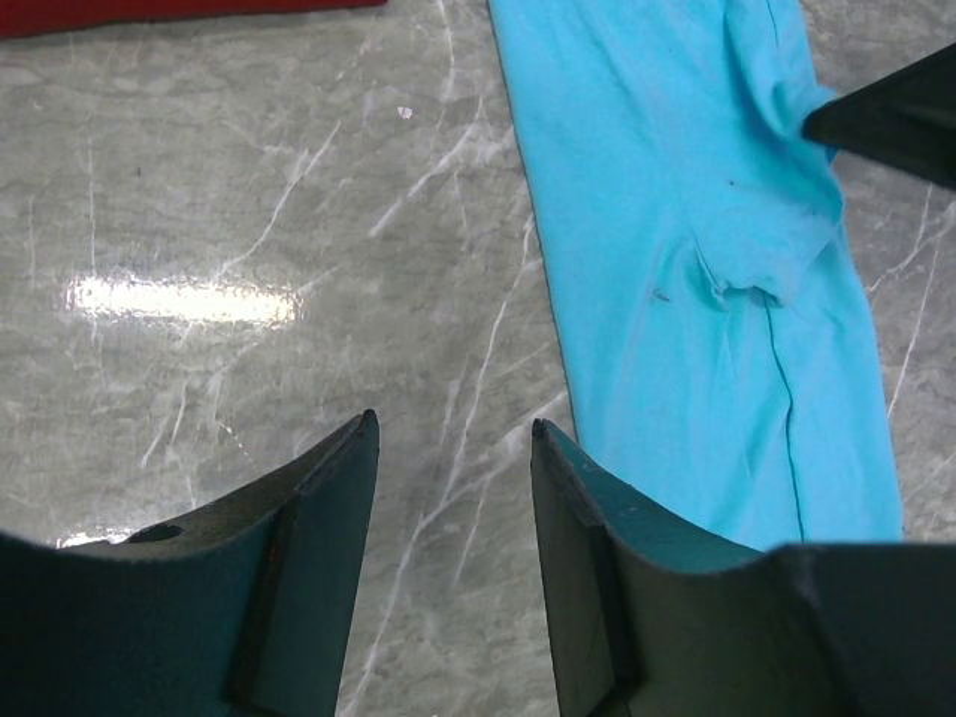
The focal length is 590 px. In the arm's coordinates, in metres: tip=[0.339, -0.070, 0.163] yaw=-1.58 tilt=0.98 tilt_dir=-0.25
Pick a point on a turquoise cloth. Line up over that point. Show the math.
Turquoise cloth: at (719, 336)
Where the gripper would land: (365, 412)
Offset right in the image ≈ 0.209 m
Offset up in the image ≈ 0.045 m
Image right, in the arm's axes = (cos(yaw), sin(yaw)) = (cos(-1.58), sin(-1.58)) = (-0.009, -1.000)
Image up, in the arm's axes = (-sin(yaw), cos(yaw)) = (1.000, -0.009)
Move = offset right × image right + offset up × image up = 0.209 × (-0.009, -1.000) + 0.045 × (1.000, -0.009) = (0.043, -0.209) m
Goal = tip + move = (0.339, -0.070) + (0.043, -0.209) = (0.382, -0.279) m
Length of the move = √(0.043² + (-0.209)²) = 0.213 m
Lined up already (within 0.02 m)? 0.213 ≥ 0.02, so no
